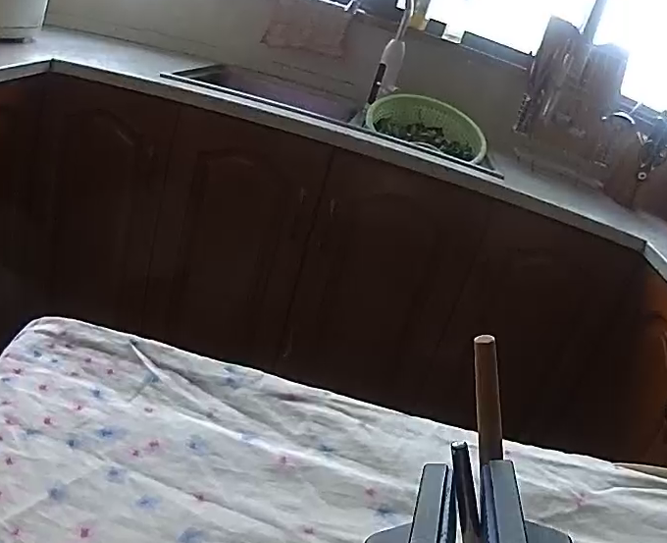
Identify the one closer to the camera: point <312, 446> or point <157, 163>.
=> Point <312, 446>.
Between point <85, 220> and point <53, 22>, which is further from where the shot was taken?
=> Point <53, 22>.
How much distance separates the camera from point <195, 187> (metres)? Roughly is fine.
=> 1.3 m.
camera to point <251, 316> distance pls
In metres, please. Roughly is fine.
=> 1.4 m.
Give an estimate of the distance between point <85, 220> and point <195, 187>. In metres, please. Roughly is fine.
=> 0.3 m.
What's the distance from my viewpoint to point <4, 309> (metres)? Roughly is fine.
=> 1.4 m.
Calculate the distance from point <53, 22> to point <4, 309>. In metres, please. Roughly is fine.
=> 1.0 m.
